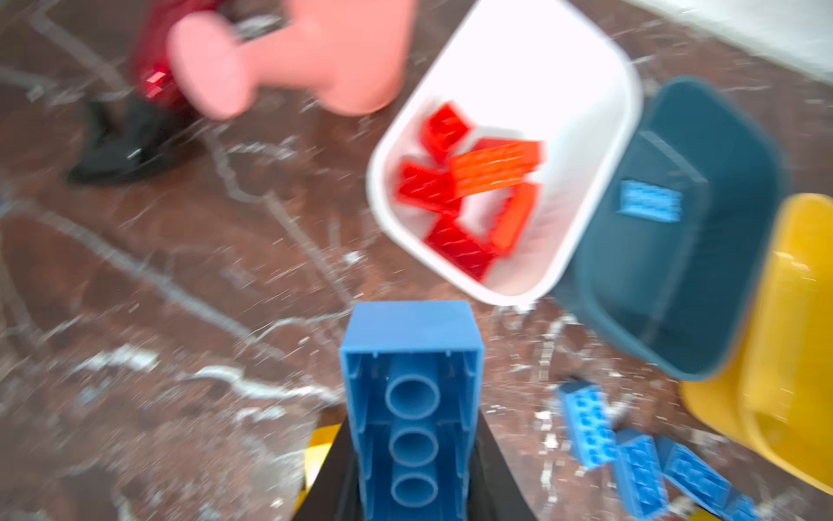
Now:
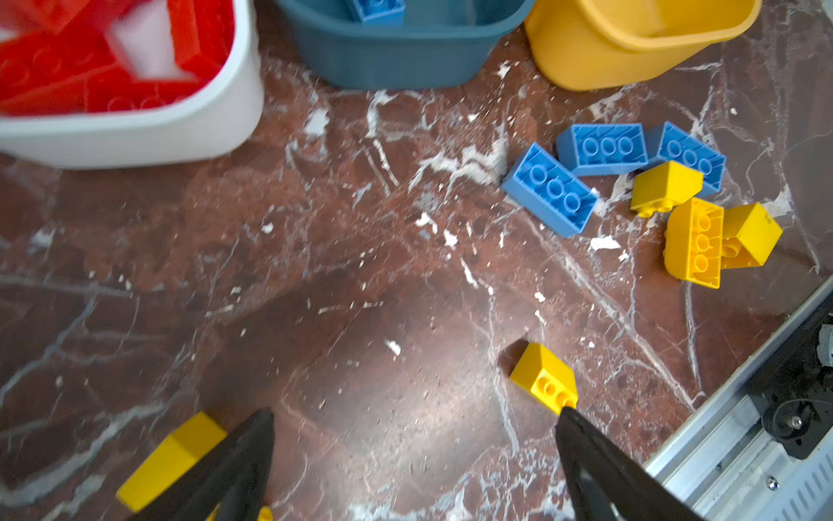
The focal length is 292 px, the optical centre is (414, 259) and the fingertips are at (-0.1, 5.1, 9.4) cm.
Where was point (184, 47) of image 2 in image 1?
[501, 233]
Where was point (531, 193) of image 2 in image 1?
[622, 464]
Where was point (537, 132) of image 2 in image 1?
[650, 418]
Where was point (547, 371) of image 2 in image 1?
out of view
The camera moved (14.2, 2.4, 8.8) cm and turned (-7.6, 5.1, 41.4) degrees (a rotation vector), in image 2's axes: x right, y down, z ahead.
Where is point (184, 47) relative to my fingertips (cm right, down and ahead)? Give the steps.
Match in image 1: (501, 233)
Lens distortion: small
With the camera's turn undone = (501, 233) rotated by (7.6, -5.1, -41.4) degrees = (425, 154)
Shift in x = 425 - 184 = 241 px
Pixels from centre = 425 - 414 = 11 px
Depth = (focal length · move right - pixels from centre · move ahead) / shift = (292 · 14.2 - 11 · 8.8) / 241 = (4146.4 - 96.8) / 241 = 4049.6 / 241 = 16.8 cm
Right of the camera ≈ -13.3 cm
Down from the camera ≈ -11.4 cm
Offset = (right, down, depth) - fingertips = (-13.3, -11.4, 16.8) - (-0.1, 5.1, 9.4) = (-13.2, -16.5, 7.4) cm
Is that point where the fingertips would close? no
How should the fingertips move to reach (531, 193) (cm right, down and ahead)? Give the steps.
Match in image 1: (622, 464)
Lens distortion: small, but non-square pixels can throw off triangulation
Depth ≈ 20.8 cm
Right of the camera ≈ 8.3 cm
Down from the camera ≈ -4.4 cm
Offset = (right, down, depth) - fingertips = (8.3, -4.4, 20.8) - (-0.1, 5.1, 9.4) = (8.4, -9.5, 11.4) cm
Is that point where the fingertips would close? no
